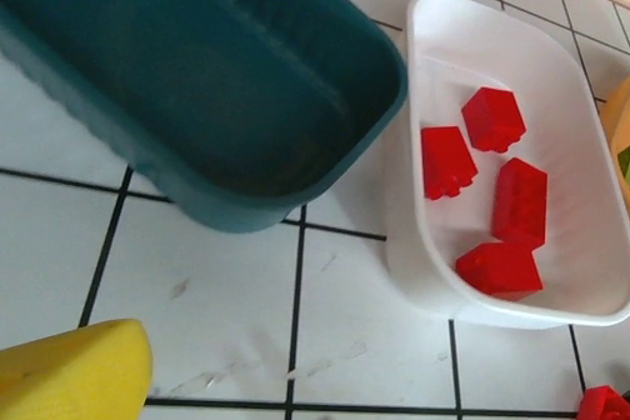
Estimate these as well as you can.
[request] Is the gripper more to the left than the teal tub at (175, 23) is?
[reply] No.
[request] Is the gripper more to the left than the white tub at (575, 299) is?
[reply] Yes.
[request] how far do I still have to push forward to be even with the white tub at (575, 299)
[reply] 19.1 cm.
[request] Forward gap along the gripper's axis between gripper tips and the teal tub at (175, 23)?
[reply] 26.5 cm.
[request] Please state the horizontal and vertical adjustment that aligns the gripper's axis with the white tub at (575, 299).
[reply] Right 12.7 cm, down 15.9 cm.
